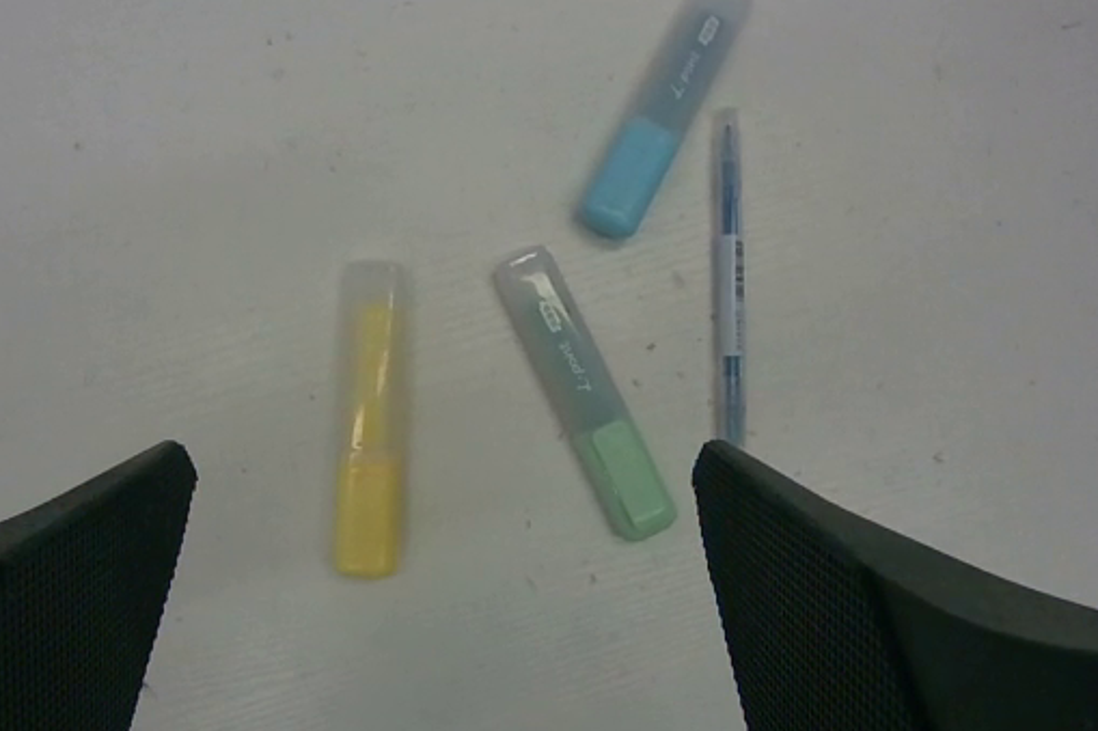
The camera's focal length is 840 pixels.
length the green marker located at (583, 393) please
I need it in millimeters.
It comes to about 118 millimeters.
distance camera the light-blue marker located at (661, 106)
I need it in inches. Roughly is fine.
Somewhere near 13 inches.
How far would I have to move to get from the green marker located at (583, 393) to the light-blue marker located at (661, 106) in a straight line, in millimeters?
roughly 116 millimeters
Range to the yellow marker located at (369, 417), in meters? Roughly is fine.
I'd estimate 0.32 meters.
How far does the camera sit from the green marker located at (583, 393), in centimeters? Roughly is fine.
Estimated at 32 centimeters.
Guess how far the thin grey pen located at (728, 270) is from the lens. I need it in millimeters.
Approximately 335 millimeters.
